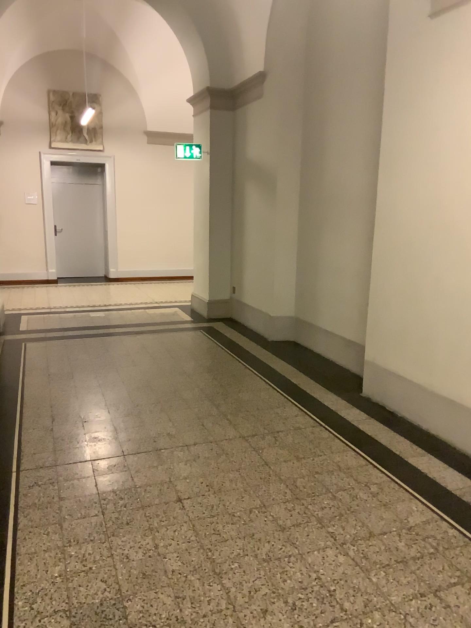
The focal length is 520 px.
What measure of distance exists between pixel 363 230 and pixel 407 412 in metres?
1.77

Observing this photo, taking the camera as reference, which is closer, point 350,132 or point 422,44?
point 422,44

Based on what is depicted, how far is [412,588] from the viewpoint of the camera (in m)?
2.15

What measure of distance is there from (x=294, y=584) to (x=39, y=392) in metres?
2.80

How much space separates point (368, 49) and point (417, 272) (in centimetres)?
212

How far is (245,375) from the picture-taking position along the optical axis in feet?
15.9

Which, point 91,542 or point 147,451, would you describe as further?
point 147,451

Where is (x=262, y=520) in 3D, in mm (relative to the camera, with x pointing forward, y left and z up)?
(2604, -140, -1065)

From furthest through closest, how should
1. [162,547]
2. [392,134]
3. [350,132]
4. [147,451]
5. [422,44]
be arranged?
[350,132], [392,134], [422,44], [147,451], [162,547]

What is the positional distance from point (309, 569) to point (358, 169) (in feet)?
11.5

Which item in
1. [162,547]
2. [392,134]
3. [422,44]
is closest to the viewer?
[162,547]

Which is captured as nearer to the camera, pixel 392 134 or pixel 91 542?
pixel 91 542

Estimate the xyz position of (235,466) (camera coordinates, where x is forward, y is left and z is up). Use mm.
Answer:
(3146, -6, -961)

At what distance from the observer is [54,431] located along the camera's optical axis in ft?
11.6

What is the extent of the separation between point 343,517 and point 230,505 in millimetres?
580

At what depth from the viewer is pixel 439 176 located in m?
3.43

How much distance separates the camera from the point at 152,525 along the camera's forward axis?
255 centimetres

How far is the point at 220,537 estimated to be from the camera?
2465 mm

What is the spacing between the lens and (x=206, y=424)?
375 centimetres

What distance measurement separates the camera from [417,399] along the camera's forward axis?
3.74m

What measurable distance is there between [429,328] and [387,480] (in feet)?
3.79

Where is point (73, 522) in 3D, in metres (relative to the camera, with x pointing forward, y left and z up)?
(2.55, 0.79, -1.05)

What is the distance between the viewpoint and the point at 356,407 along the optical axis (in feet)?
13.4
